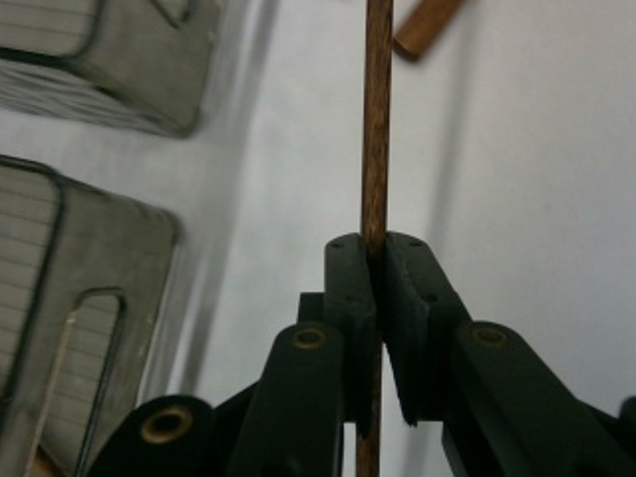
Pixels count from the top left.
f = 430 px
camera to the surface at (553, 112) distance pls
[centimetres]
I'd estimate 17.5 cm.

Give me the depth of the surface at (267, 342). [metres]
The camera is 0.189 m from the surface at (267, 342).

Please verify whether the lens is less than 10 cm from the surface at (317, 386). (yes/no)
Yes.

